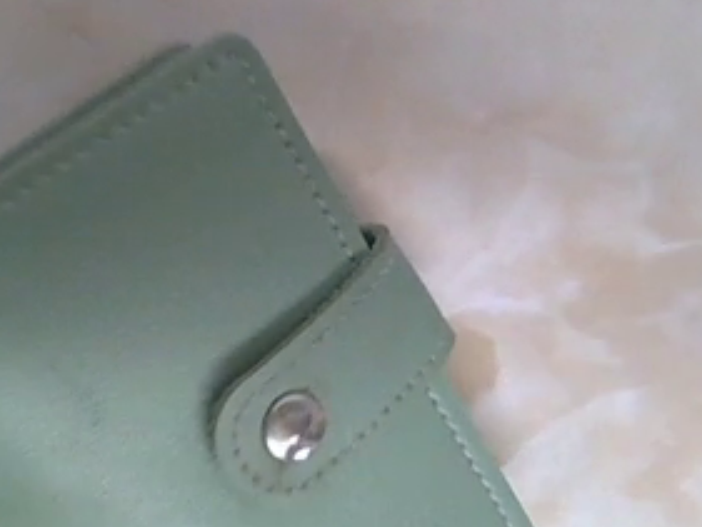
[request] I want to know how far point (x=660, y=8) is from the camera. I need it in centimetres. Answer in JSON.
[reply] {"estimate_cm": 19.1}
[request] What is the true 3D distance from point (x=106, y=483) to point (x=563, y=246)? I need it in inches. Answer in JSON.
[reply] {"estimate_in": 3.7}
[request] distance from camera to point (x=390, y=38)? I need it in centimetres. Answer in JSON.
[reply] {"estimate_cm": 16.7}
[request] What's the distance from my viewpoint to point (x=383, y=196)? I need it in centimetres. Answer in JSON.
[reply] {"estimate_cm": 17.1}
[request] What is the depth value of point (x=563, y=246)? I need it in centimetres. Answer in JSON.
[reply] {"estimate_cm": 18.9}
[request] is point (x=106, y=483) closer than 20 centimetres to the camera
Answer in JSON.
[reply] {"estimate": true}
